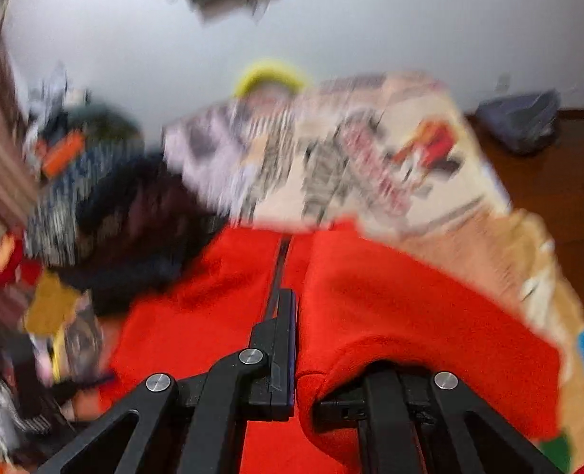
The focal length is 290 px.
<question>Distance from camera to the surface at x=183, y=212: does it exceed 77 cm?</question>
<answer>no</answer>
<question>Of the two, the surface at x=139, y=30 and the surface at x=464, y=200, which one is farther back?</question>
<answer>surface at x=139, y=30</answer>
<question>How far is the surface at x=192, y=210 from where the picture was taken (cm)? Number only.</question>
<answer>42.6</answer>
